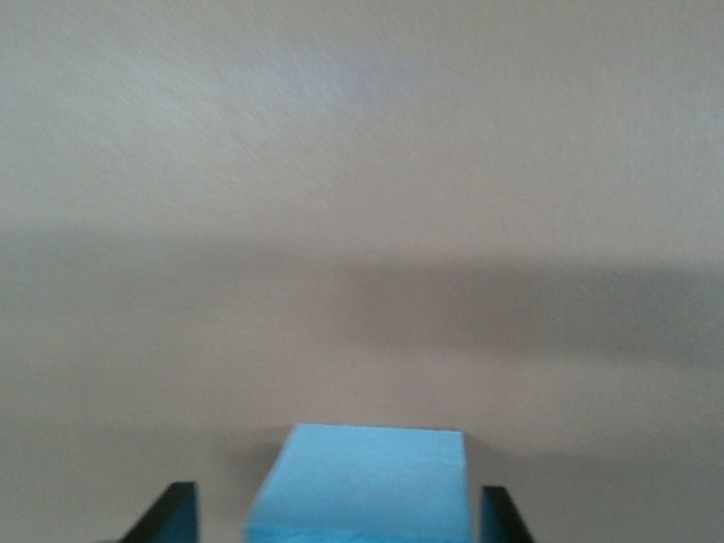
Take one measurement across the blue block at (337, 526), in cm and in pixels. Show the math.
Real size ≈ 5.8 cm
Edges: (246, 526), (469, 526)
Size in the image = 469 - 246 = 223 px
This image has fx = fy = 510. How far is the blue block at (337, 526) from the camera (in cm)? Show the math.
Distance = focal length · real size / size in the image = 510 · 5.8 / 223 = 13.3 cm
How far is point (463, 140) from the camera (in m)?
0.157
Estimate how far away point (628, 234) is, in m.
0.159
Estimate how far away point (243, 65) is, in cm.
15.6
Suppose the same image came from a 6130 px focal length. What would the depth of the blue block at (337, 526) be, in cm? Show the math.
Distance = focal length · real size / size in the image = 6130 · 5.8 / 223 = 159.4 cm
